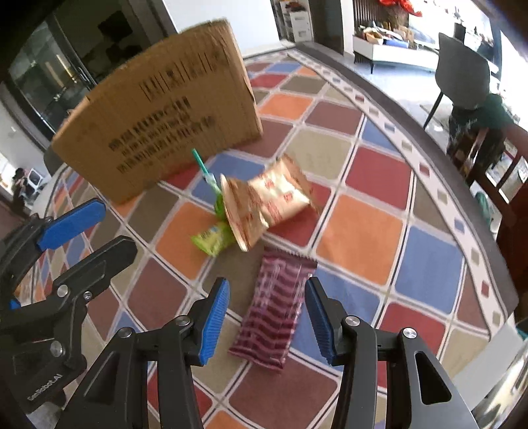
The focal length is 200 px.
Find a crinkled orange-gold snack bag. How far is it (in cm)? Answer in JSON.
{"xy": [267, 201], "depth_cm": 15.3}
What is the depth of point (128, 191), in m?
0.23
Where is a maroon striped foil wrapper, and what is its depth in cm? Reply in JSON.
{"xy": [276, 313], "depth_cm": 14.4}
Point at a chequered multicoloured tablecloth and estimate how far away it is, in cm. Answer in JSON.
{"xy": [356, 241], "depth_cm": 16.2}
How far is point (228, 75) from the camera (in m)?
0.15
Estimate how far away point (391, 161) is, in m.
0.19
